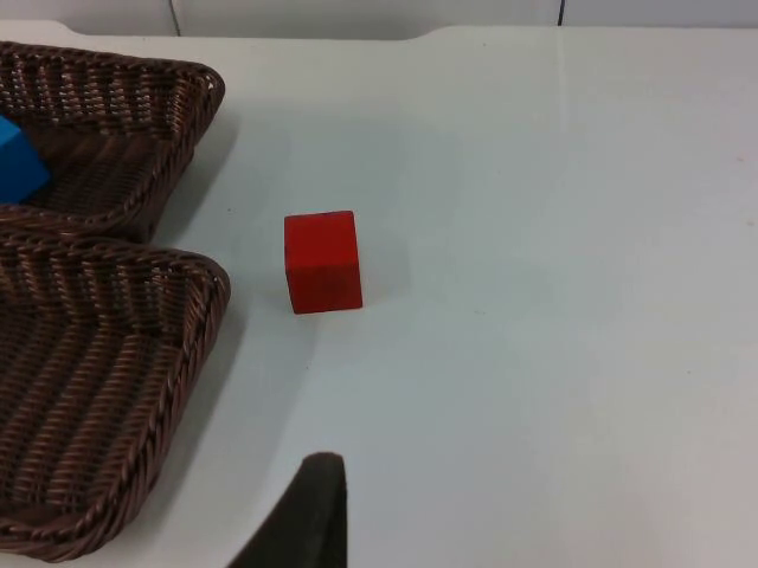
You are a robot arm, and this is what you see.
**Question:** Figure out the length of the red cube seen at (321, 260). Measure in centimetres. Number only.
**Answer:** 6.7

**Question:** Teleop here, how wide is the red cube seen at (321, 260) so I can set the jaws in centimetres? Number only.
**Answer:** 4.6

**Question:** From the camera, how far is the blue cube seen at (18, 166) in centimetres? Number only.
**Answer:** 54.8

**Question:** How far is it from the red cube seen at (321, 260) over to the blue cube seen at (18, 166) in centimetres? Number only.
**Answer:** 26.0

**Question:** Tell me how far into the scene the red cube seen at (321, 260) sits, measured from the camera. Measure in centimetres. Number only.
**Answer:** 46.3

